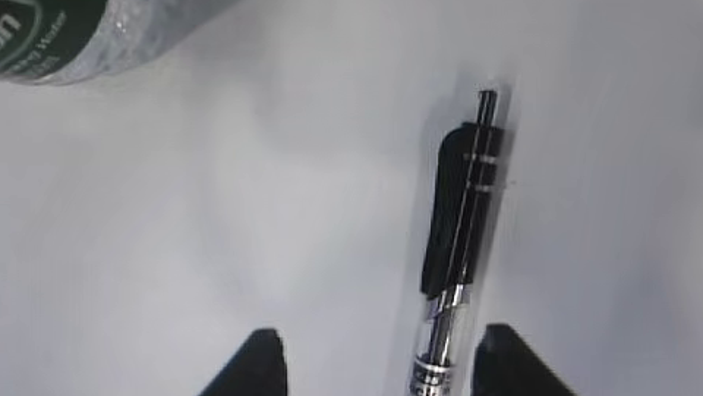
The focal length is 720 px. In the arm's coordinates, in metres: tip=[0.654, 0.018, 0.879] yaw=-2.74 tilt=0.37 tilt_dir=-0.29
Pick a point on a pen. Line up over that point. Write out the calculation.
Pen: at (469, 157)
Where the gripper would land: (449, 240)
Error right in the image ≈ 0.004 m
Error up in the image ≈ 0.021 m
Image right, in the arm's axes = (cos(yaw), sin(yaw)) = (cos(-2.74), sin(-2.74)) = (-0.920, -0.391)
Image up, in the arm's axes = (-sin(yaw), cos(yaw)) = (0.391, -0.920)
Move = error right × image right + error up × image up = 0.004 × (-0.920, -0.391) + 0.021 × (0.391, -0.920) = (0.005, -0.021) m
Goal = tip + move = (0.654, 0.018) + (0.005, -0.021) = (0.659, -0.003) m
Length of the move = √(0.005² + (-0.021)²) = 0.022 m
Lined up before the move (within 0.02 m)? 0.022 ≥ 0.02, so no
